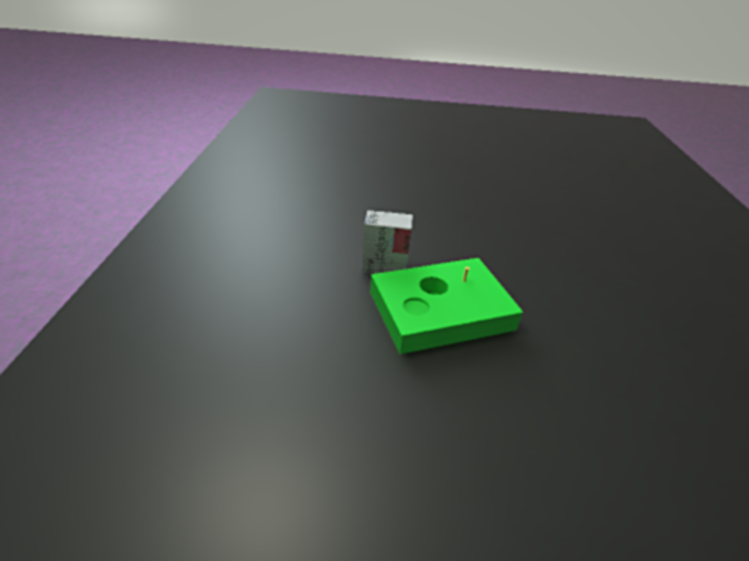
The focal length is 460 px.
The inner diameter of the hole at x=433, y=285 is 0.032 meters.
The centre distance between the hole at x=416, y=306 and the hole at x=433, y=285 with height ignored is 0.040 meters.
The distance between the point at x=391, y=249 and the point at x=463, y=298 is 0.099 meters.
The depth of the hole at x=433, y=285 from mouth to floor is 0.022 meters.
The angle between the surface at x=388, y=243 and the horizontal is 90 deg.
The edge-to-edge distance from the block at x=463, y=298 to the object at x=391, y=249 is 0.014 meters.
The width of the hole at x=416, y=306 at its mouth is 0.028 meters.
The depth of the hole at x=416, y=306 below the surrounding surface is 0.005 meters.
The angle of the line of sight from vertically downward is 51 deg.
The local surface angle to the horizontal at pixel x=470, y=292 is 0 deg.
